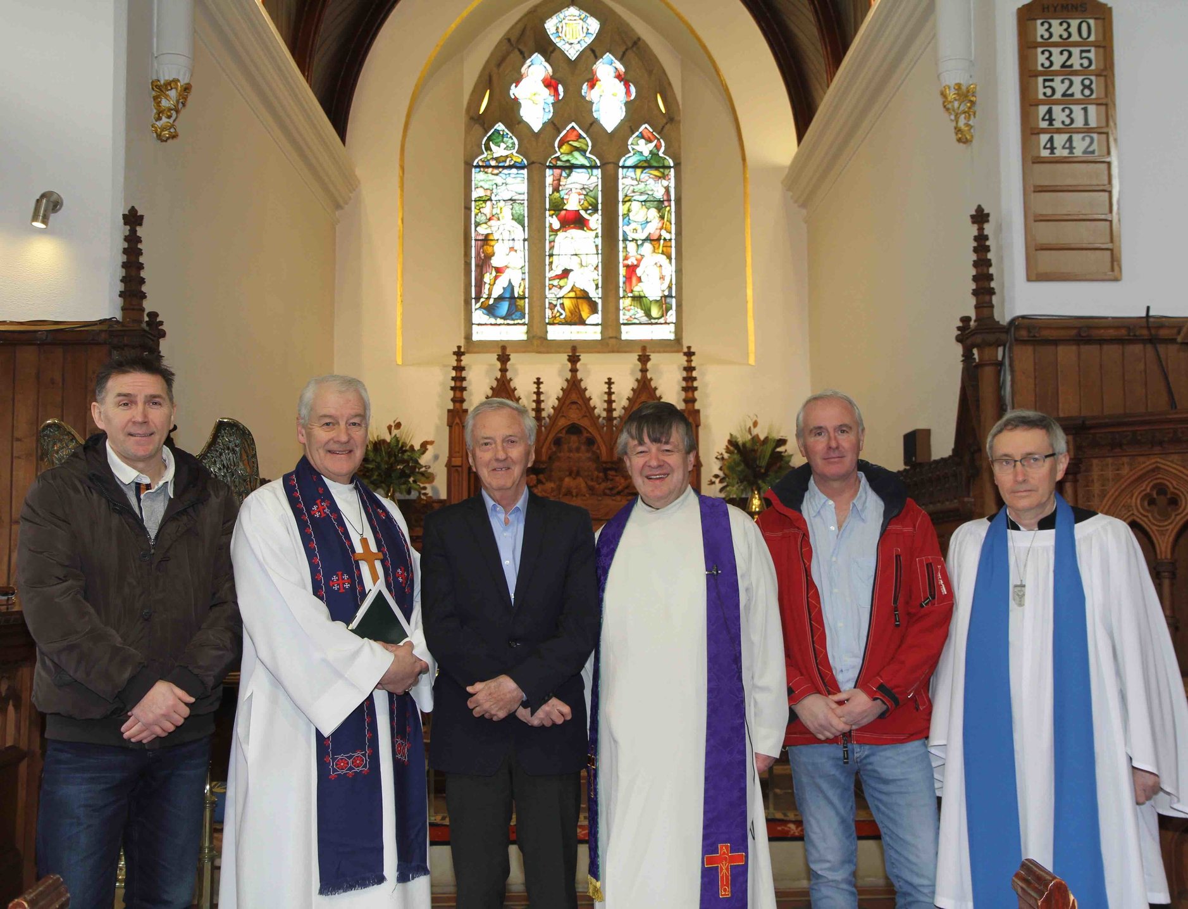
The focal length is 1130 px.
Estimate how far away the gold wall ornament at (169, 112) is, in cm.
606.6
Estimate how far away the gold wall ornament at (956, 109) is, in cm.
621.1
